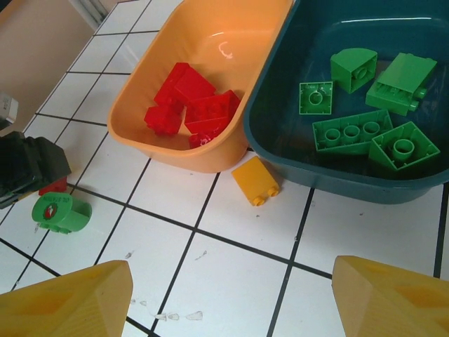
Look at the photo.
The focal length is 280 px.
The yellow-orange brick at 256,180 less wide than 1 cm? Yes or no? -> no
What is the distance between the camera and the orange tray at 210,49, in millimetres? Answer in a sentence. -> From the viewpoint of this photo, the orange tray at 210,49 is 399 mm away.
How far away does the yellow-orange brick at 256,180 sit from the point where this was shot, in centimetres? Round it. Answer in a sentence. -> In this image, the depth of the yellow-orange brick at 256,180 is roughly 26 cm.
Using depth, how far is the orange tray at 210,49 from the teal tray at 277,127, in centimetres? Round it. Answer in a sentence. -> In the real scene, the orange tray at 210,49 and the teal tray at 277,127 are separated by 19 cm, point to point.
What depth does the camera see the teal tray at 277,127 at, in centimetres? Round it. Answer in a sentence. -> The estimated depth of the teal tray at 277,127 from the camera is 28 cm.
